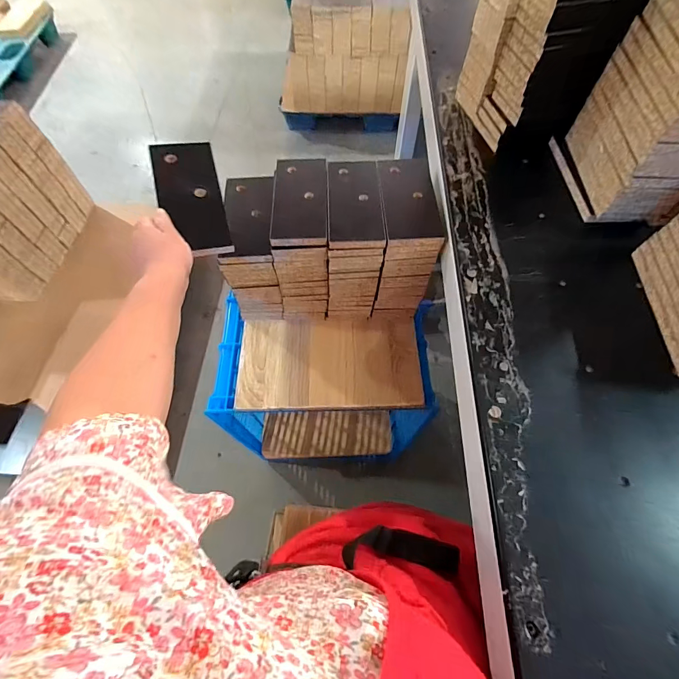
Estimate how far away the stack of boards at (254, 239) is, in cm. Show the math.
Endpoints: (242, 177), (253, 319)
Actual span: about 28.3 cm
Span in the image = sqrt((253 - 242)^2 + (319 - 177)^2) = 142 px
Focal length: about 350 px
Depth = focal length * actual span / span in the image = 350 * 28.3 / 142 = 69.8 cm
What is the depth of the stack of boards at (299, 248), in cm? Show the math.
Endpoints: (298, 159), (300, 318)
Actual span: about 31.6 cm
Span in the image = sqrt((300 - 298)^2 + (318 - 159)^2) = 159 px
Depth = focal length * actual span / span in the image = 350 * 31.6 / 159 = 69.6 cm
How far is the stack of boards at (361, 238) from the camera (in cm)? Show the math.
Endpoints: (357, 161), (357, 314)
Actual span: about 30.2 cm
Span in the image = 314 - 161 = 153 px
Depth = focal length * actual span / span in the image = 350 * 30.2 / 153 = 69.1 cm
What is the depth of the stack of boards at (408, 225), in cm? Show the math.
Endpoints: (411, 158), (408, 309)
Actual span: about 29.9 cm
Span in the image = sqrt((411 - 408)^2 + (309 - 158)^2) = 151 px
Depth = focal length * actual span / span in the image = 350 * 29.9 / 151 = 69.3 cm
